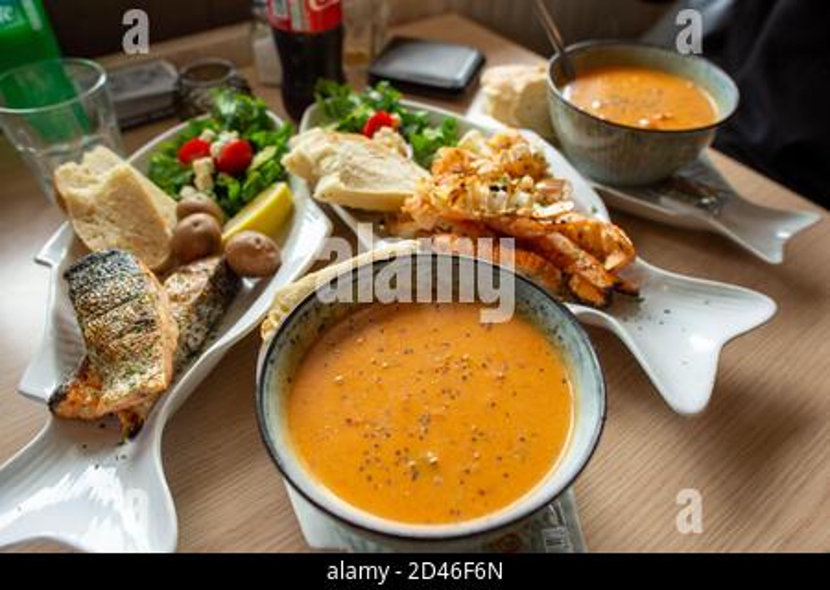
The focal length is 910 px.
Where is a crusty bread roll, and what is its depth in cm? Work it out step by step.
Pixel: (353, 170)
Edges: (288, 153), (414, 187)
Span in the image = √((414 − 288)² + (187 − 153)²) = 131 px
Real span ≈ 7.7 cm
Distance from the camera = focal length × real span / span in the image = 910 × 7.7 / 131 = 53.5 cm
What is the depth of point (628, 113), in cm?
57.8
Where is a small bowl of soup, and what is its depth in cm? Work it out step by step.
Pixel: (430, 402)
Edges: (257, 402), (604, 402)
Span in the image = 604 − 257 = 347 px
Real span ≈ 15.3 cm
Distance from the camera = focal length × real span / span in the image = 910 × 15.3 / 347 = 40.1 cm
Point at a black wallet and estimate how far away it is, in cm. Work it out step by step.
Pixel: (426, 65)
Edges: (371, 65), (480, 67)
Span in the image = √((480 − 371)² + (67 − 65)²) = 109 px
Real span ≈ 8.4 cm
Distance from the camera = focal length × real span / span in the image = 910 × 8.4 / 109 = 70.1 cm
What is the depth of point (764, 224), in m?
0.542
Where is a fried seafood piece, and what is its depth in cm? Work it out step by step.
Pixel: (117, 336)
Edges: (109, 412), (124, 251)
Span in the image = √((124 − 109)² + (412 − 251)²) = 162 px
Real span ≈ 7.8 cm
Distance from the camera = focal length × real span / span in the image = 910 × 7.8 / 162 = 43.8 cm
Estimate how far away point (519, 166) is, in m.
0.528
